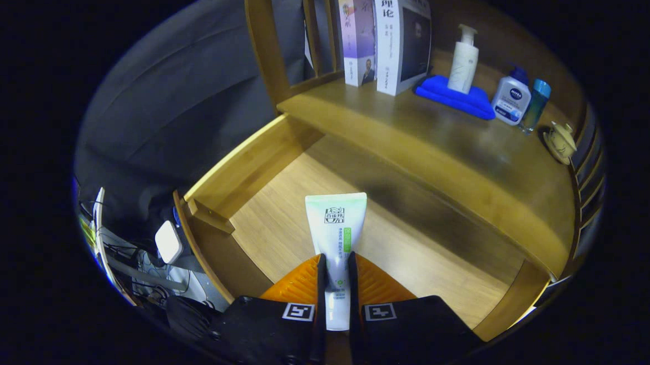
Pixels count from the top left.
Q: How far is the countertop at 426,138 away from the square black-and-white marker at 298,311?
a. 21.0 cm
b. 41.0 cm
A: a.
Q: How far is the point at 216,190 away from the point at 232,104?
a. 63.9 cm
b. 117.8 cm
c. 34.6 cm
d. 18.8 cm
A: a.
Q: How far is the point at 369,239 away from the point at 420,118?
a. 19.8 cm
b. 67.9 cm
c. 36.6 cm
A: a.
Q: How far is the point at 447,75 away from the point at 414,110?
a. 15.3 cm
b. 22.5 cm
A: b.
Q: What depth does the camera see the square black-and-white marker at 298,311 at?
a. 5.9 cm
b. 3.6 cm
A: a.
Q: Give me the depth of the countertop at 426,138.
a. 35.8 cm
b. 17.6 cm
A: b.
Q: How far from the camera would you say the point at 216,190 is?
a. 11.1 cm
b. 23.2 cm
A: b.
